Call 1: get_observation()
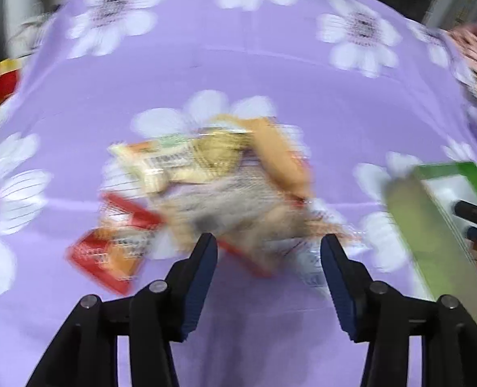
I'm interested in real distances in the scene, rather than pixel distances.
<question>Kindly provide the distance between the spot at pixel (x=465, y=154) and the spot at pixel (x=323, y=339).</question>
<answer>Approx. 59.6 cm.</answer>
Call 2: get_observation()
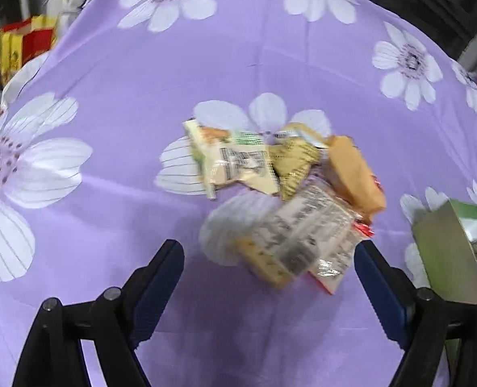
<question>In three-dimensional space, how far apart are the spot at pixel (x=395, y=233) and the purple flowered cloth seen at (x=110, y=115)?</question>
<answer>Approx. 35.4 cm.</answer>
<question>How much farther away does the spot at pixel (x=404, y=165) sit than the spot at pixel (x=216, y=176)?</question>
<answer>Approx. 13.9 cm.</answer>
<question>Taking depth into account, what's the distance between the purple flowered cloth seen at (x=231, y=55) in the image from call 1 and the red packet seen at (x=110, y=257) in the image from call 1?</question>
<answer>Approx. 40.7 cm.</answer>
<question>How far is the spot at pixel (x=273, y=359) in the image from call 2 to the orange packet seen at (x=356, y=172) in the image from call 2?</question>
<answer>Approx. 17.1 cm.</answer>
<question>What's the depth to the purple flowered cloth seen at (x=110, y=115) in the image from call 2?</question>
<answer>Approx. 23.4 cm.</answer>
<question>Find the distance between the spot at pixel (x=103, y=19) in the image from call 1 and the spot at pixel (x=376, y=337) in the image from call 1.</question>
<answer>Approx. 61.9 cm.</answer>
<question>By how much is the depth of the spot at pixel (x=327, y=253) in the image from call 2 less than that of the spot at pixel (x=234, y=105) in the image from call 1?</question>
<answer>13.9 cm.</answer>
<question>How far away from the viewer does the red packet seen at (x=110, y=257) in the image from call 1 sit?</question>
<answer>Approx. 17.0 cm.</answer>
